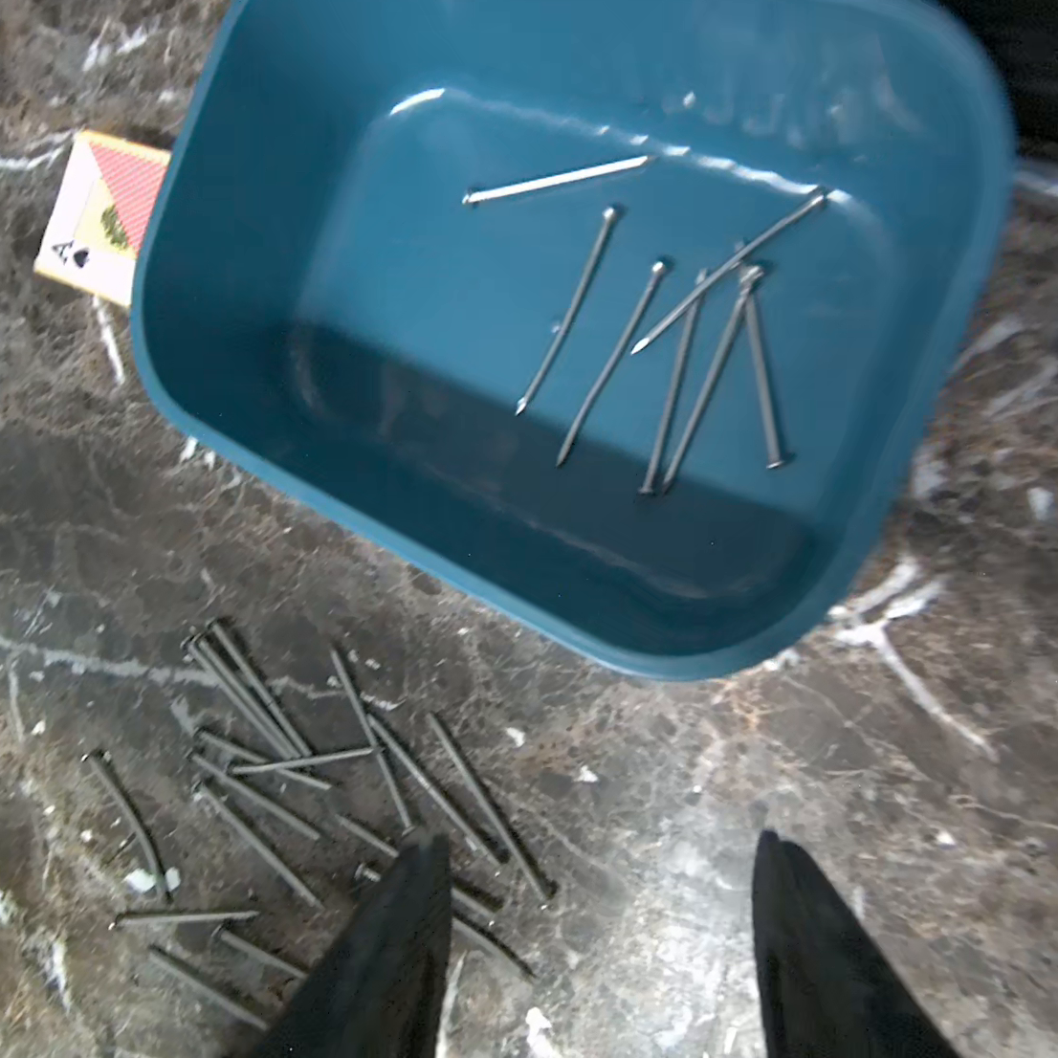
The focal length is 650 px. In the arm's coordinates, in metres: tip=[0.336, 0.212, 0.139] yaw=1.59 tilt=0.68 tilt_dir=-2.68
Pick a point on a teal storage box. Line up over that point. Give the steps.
Teal storage box: pixel (201, 208)
Where the gripper would land: (719, 720)
Gap right in the picture ≈ -0.171 m
Gap up in the picture ≈ 0.163 m
Picture right, in the arm's axes = (cos(yaw), sin(yaw)) = (cos(1.59), sin(1.59)) = (-0.019, 1.000)
Picture up, in the arm's axes = (-sin(yaw), cos(yaw)) = (-1.000, -0.019)
Move = gap right × picture right + gap up × picture up = -0.171 × (-0.019, 1.000) + 0.163 × (-1.000, -0.019) = (-0.160, -0.174) m
Goal = tip + move = (0.336, 0.212) + (-0.160, -0.174) = (0.176, 0.038) m
Length of the move = √((-0.160)² + (-0.174)²) = 0.236 m
Lined up before the move (within 0.02 m)? 0.236 ≥ 0.02, so no
